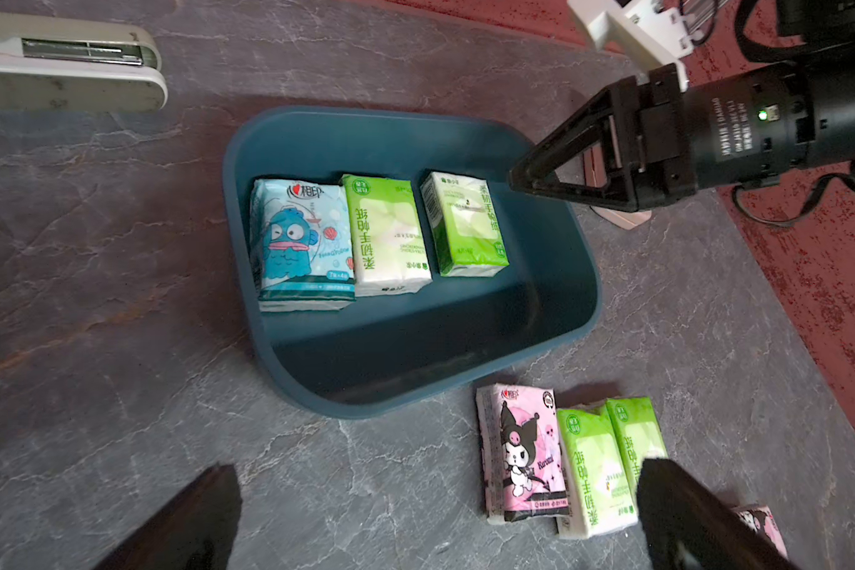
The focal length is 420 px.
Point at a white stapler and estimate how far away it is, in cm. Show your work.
Position in the image: (25, 61)
Edges: (30, 109), (36, 16)
Span in pixels = sqrt((36 - 30)^2 + (109 - 16)^2) = 93 px
Physical span: about 4.7 cm
Depth = focal length * physical span / span in pixels = 420 * 4.7 / 93 = 21.2 cm
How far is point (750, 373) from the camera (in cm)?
48.8
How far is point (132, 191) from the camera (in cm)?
24.0
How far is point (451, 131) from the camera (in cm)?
31.1
